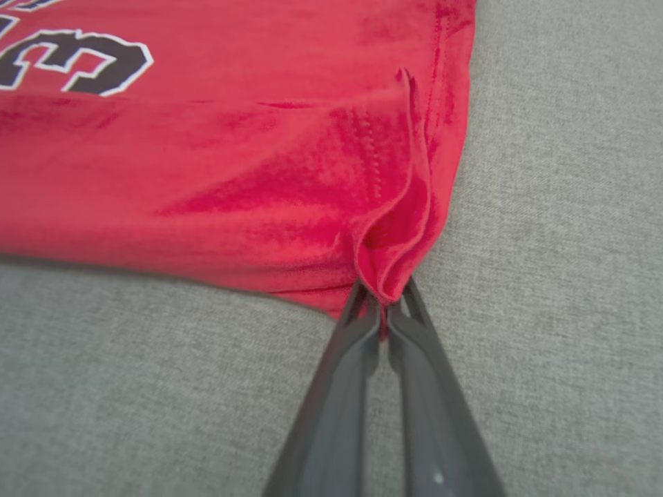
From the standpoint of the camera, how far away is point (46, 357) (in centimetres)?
12.0

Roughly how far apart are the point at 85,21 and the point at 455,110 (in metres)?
0.19

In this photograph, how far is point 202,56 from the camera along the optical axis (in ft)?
0.53

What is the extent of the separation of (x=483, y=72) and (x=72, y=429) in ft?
0.69

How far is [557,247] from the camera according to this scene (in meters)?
0.11

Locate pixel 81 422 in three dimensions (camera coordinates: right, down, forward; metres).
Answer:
(-0.077, 0.054, 0.112)

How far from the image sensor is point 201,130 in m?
0.14

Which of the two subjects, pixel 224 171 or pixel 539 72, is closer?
pixel 224 171

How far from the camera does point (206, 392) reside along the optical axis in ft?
0.36

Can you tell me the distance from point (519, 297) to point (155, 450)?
0.397 ft

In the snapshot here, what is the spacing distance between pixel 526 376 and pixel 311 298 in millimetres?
70

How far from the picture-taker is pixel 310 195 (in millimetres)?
115

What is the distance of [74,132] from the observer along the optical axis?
14.3 cm

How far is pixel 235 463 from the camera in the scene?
10.1cm

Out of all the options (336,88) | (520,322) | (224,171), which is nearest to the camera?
(520,322)

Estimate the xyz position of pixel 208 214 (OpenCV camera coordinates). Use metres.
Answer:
(-0.041, -0.011, 0.120)

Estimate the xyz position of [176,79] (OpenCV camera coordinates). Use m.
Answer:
(-0.067, -0.073, 0.154)

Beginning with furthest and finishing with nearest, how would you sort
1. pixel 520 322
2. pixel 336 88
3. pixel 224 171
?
pixel 336 88, pixel 224 171, pixel 520 322

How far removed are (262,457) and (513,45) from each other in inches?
8.26

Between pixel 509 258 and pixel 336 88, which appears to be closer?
pixel 509 258

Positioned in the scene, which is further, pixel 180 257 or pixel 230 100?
pixel 230 100

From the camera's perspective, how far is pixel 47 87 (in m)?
0.15

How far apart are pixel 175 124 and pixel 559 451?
0.17 meters
